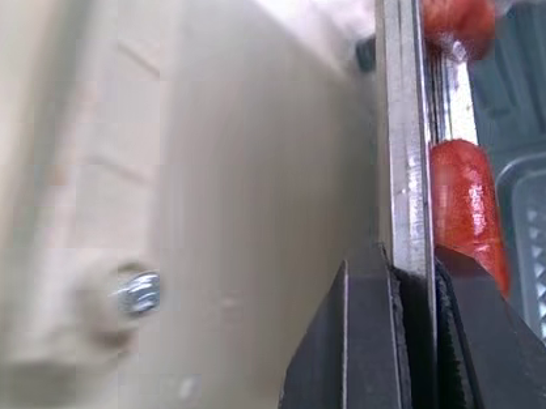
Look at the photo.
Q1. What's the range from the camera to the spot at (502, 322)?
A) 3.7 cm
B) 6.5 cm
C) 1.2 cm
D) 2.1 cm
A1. B

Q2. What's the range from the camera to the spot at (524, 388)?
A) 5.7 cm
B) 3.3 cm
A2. A

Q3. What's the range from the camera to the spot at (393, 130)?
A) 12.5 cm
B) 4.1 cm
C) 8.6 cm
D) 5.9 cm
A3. C

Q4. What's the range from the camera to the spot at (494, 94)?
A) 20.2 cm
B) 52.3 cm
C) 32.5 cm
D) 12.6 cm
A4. C

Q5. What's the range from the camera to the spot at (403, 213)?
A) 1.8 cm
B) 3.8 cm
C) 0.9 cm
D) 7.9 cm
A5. D

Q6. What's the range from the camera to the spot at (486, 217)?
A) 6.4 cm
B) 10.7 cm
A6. B

